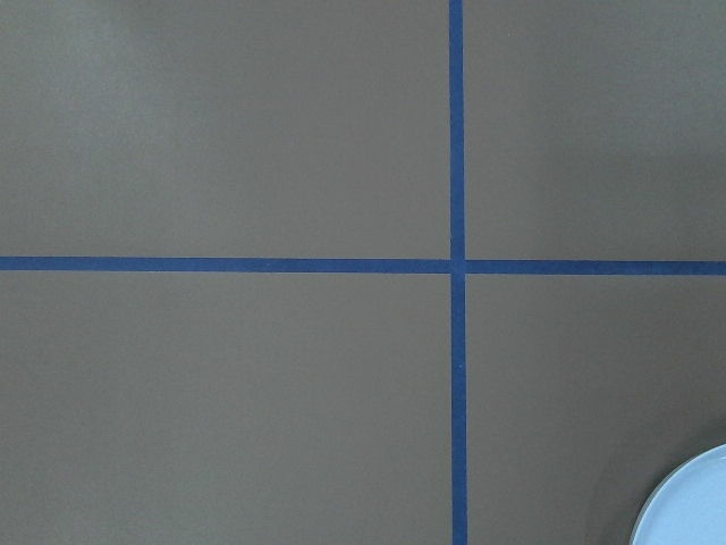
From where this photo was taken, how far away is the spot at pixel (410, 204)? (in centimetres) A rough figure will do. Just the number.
37
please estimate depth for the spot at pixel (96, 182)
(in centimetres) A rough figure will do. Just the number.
38
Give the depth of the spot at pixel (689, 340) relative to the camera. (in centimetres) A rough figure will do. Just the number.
35
